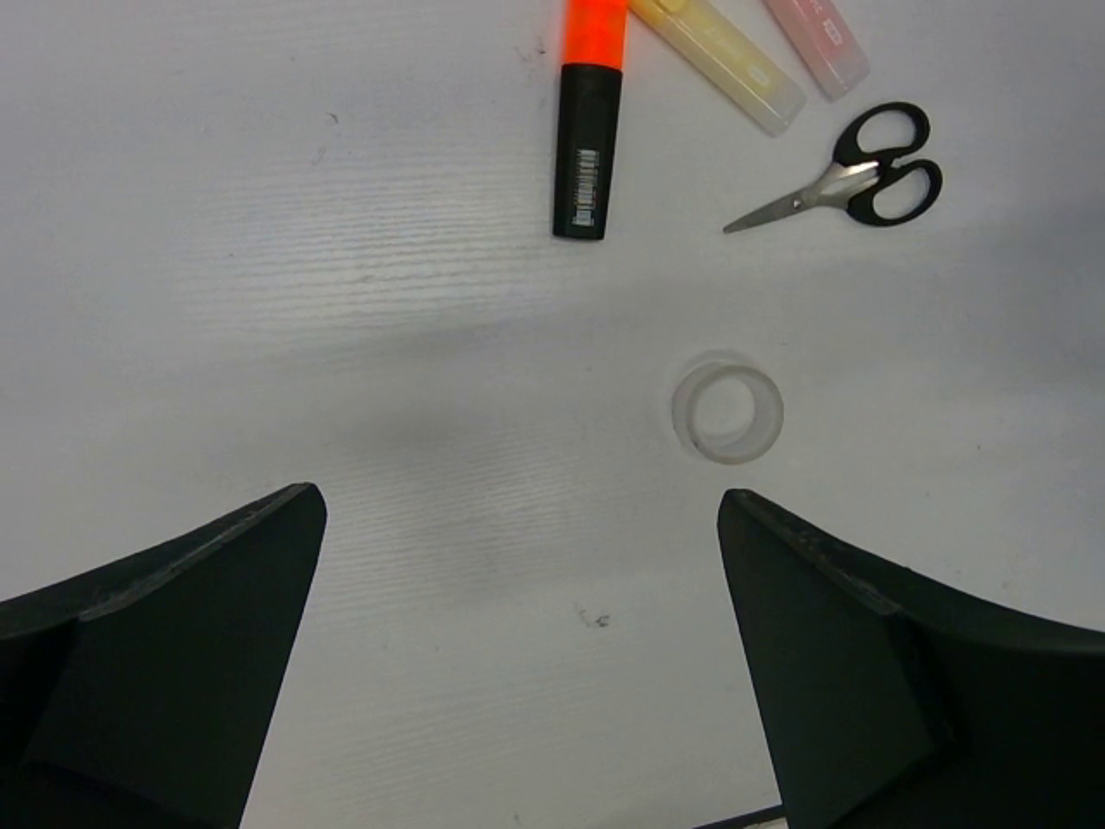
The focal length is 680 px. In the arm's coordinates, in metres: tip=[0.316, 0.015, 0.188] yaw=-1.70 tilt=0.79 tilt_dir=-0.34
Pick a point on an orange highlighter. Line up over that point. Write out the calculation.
Orange highlighter: pixel (589, 76)
Going straight down, the gripper lands at: (457, 419)
Gap right in the picture: about 0.055 m
Gap up in the picture: about 0.150 m
Picture right, in the arm's axes = (cos(yaw), sin(yaw)) = (cos(-1.70), sin(-1.70)) = (-0.129, -0.992)
Picture up, in the arm's axes = (-sin(yaw), cos(yaw)) = (0.992, -0.129)
Move = gap right * picture right + gap up * picture up = 0.055 * (-0.129, -0.992) + 0.150 * (0.992, -0.129) = (0.142, -0.074) m
New position = tip + move = (0.316, 0.015) + (0.142, -0.074) = (0.458, -0.059) m
Length of the move = sqrt(0.142^2 + (-0.074)^2) = 0.160 m
Lined up before the move (within 0.02 m)? 0.160 >= 0.02, so no
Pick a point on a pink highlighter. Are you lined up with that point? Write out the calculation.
Pink highlighter: pixel (812, 30)
Going straight down, the gripper lands at: (457, 419)
Gap right in the picture: about 0.164 m
Gap up in the picture: about 0.183 m
Picture right, in the arm's axes = (cos(yaw), sin(yaw)) = (cos(-1.70), sin(-1.70)) = (-0.129, -0.992)
Picture up, in the arm's axes = (-sin(yaw), cos(yaw)) = (0.992, -0.129)
Move = gap right * picture right + gap up * picture up = 0.164 * (-0.129, -0.992) + 0.183 * (0.992, -0.129) = (0.160, -0.186) m
New position = tip + move = (0.316, 0.015) + (0.160, -0.186) = (0.476, -0.171) m
Length of the move = sqrt(0.160^2 + (-0.186)^2) = 0.245 m
Lined up (within 0.02 m)? 0.245 >= 0.02, so no
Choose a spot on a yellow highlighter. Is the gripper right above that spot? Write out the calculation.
Yellow highlighter: pixel (700, 33)
Going straight down, the gripper lands at: (457, 419)
Gap right in the picture: about 0.107 m
Gap up in the picture: about 0.174 m
Picture right, in the arm's axes = (cos(yaw), sin(yaw)) = (cos(-1.70), sin(-1.70)) = (-0.129, -0.992)
Picture up, in the arm's axes = (-sin(yaw), cos(yaw)) = (0.992, -0.129)
Move = gap right * picture right + gap up * picture up = 0.107 * (-0.129, -0.992) + 0.174 * (0.992, -0.129) = (0.159, -0.129) m
New position = tip + move = (0.316, 0.015) + (0.159, -0.129) = (0.475, -0.114) m
Length of the move = sqrt(0.159^2 + (-0.129)^2) = 0.205 m
Lined up (within 0.02 m)? 0.205 >= 0.02, so no
